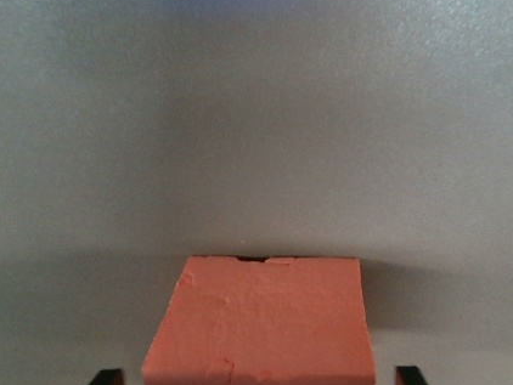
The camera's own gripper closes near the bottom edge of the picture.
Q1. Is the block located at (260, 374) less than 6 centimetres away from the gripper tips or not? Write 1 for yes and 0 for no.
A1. 1

